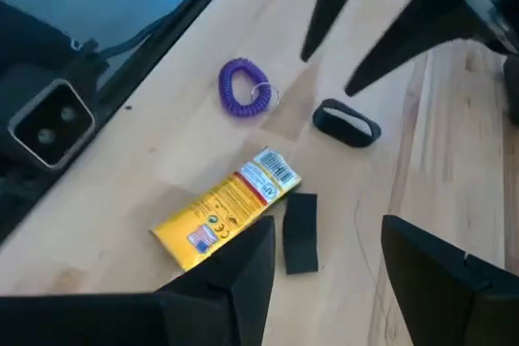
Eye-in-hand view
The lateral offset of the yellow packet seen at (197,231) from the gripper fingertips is 7.5 cm to the left.
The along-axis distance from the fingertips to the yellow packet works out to 6.5 cm.
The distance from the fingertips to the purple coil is 16.3 cm.
